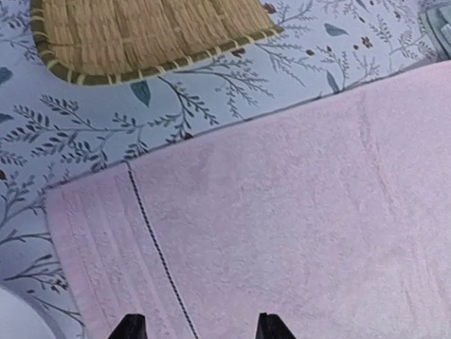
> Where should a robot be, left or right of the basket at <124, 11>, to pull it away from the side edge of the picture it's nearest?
right
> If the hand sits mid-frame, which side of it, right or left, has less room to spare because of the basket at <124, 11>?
left
